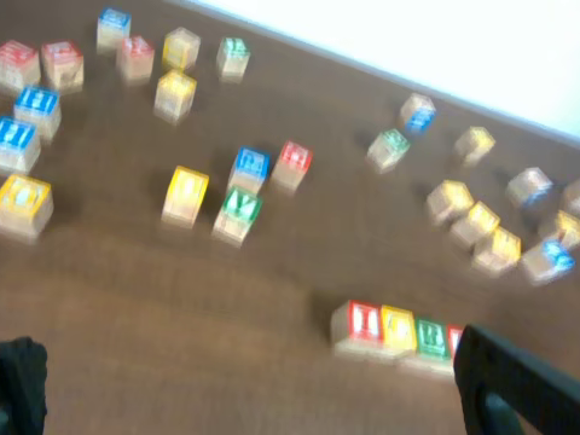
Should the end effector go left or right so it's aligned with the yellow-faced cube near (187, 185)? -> Going by the photo, left.
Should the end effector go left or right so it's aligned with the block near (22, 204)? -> Going by the photo, left.
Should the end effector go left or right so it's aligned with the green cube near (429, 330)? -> Going by the photo, right.
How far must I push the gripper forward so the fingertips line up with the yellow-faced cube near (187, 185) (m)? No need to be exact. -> It's 0.25 meters.
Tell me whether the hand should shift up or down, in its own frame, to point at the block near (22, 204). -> It's down in the gripper's frame.
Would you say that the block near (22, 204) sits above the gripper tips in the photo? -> Yes.
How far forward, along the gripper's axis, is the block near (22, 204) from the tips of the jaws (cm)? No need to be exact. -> Roughly 19 centimeters.
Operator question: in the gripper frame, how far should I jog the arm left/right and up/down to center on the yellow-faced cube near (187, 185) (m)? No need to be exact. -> You'd move 0.04 meters left and 0.05 meters down.
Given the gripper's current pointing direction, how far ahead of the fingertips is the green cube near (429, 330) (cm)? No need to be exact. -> Looks like 18 centimeters.
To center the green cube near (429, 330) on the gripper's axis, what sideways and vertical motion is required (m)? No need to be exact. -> Go 0.16 meters right and 0.16 meters down.
